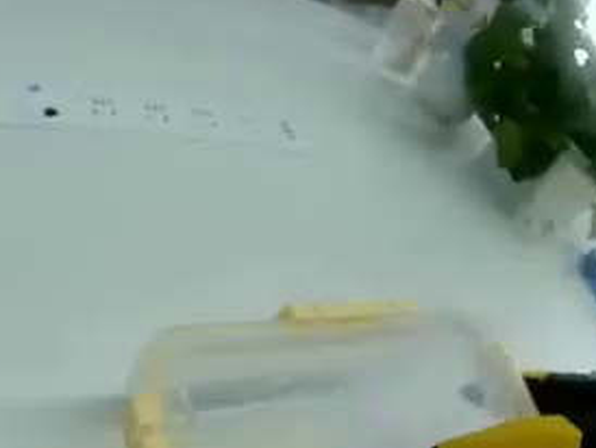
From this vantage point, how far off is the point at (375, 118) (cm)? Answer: Approximately 55.2 cm.
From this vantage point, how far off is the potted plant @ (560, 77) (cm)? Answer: Approximately 45.9 cm.
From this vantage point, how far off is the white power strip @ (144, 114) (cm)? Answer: Approximately 33.1 cm.
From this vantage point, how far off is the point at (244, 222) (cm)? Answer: Approximately 29.6 cm.
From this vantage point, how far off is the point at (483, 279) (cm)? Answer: Approximately 40.8 cm.
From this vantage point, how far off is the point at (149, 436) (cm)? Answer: Approximately 10.5 cm.
